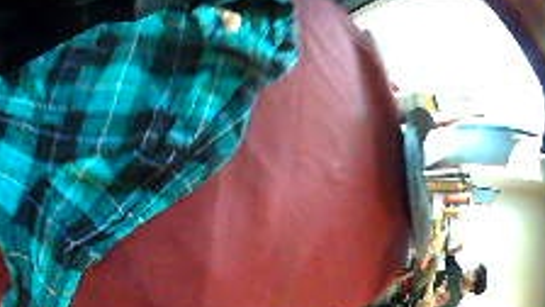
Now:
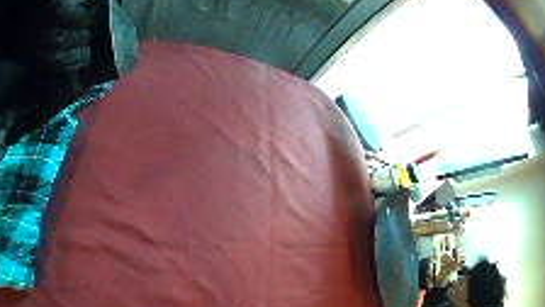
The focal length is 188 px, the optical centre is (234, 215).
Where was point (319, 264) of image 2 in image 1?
[346, 144]
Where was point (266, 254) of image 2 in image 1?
[290, 96]
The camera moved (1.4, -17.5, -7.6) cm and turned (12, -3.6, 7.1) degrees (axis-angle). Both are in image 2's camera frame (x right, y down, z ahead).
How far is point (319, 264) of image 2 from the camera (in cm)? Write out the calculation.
In image 1: (346, 144)
Lens distortion: too large to triangulate
Depth ≈ 34.2 cm
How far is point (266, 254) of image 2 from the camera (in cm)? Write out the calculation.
In image 1: (290, 96)
Lens distortion: too large to triangulate
Depth ≈ 30.3 cm
